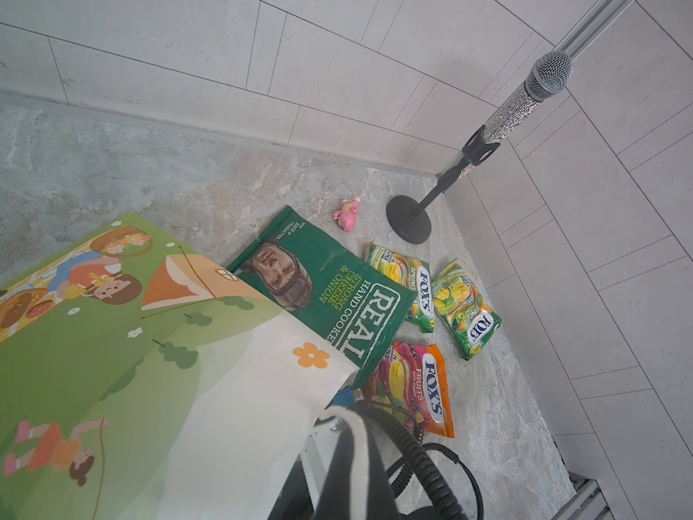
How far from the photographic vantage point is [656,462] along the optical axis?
0.48m

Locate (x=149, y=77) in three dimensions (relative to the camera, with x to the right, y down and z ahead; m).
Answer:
(-0.293, -0.253, 0.453)

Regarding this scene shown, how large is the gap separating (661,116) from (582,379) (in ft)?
1.53

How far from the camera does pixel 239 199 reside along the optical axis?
487mm

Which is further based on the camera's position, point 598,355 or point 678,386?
point 598,355

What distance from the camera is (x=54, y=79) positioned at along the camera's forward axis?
0.42 meters

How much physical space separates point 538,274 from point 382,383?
0.47 metres

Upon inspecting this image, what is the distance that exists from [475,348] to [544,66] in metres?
0.43

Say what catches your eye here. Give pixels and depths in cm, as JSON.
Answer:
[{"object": "green REAL bag", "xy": [334, 297], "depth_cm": 46.3}]

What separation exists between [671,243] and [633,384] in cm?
24.3

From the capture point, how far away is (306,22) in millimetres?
447

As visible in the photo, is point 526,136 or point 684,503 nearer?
point 684,503

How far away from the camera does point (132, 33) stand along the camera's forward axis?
0.41 m

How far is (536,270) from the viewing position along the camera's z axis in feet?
2.13

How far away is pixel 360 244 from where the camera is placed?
565mm

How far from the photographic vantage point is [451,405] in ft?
1.59

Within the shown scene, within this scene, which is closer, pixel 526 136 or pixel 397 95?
pixel 397 95

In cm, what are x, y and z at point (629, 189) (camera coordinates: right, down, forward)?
(51.3, -11.9, 51.5)
